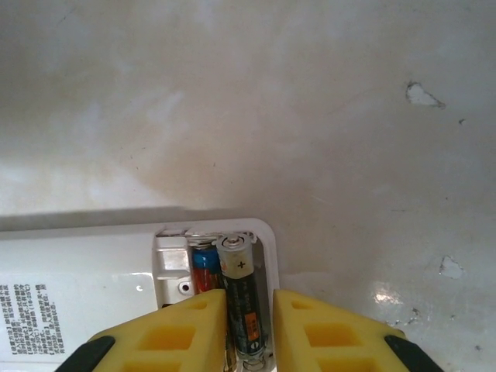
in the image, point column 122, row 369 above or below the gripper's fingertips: below
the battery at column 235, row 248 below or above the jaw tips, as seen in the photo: above
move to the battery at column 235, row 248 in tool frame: left 4 mm / up 19 mm / forward 3 mm
